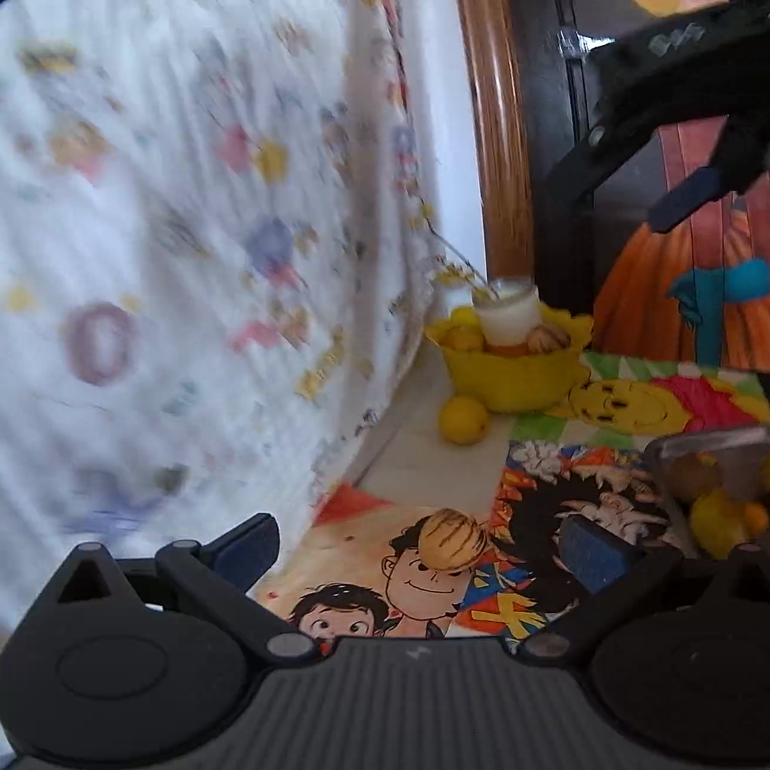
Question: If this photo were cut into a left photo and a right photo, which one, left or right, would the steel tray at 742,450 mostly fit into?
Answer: Right.

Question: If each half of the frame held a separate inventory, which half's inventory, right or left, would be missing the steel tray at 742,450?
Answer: Left.

